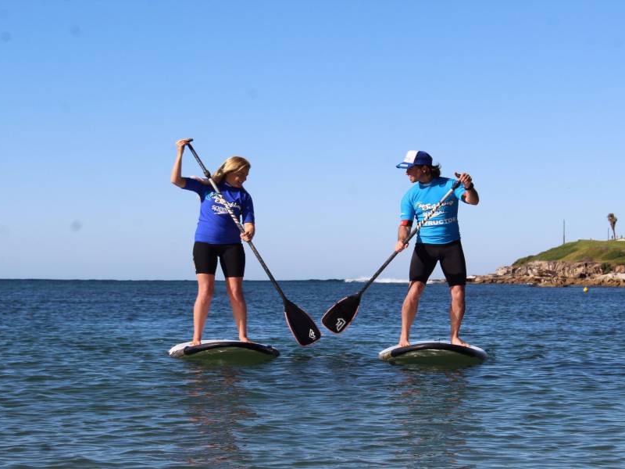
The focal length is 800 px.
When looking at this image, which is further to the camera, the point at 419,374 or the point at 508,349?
the point at 508,349

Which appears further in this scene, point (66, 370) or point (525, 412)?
point (66, 370)

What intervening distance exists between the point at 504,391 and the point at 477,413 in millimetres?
1840

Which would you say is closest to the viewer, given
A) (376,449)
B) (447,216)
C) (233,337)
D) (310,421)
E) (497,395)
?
(376,449)

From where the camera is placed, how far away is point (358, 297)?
42.3ft

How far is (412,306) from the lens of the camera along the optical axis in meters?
12.3

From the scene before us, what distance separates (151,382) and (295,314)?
2755 millimetres

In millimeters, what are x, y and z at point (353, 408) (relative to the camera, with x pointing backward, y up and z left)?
(-9092, -1966, -464)

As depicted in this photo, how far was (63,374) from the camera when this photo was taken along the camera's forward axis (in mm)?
12626

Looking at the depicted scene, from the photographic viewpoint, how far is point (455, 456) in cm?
680

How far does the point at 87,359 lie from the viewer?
49.7 feet

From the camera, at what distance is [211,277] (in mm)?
12465

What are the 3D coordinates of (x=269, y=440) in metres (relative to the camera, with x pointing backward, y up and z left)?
(-7.43, -1.90, 0.39)

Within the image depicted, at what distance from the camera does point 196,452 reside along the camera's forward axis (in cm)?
695

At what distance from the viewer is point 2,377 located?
487 inches

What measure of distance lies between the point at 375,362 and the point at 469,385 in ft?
10.2

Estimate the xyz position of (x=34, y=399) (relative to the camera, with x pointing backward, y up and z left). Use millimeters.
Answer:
(-10184, -2069, 3475)

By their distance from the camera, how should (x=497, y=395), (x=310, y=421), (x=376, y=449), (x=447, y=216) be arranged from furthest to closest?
1. (x=447, y=216)
2. (x=497, y=395)
3. (x=310, y=421)
4. (x=376, y=449)

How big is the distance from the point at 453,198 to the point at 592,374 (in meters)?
3.71

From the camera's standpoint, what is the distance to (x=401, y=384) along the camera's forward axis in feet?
35.8

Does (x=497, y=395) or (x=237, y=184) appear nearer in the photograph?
(x=497, y=395)

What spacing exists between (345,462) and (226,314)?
29.0 meters

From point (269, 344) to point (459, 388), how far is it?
8.46 m
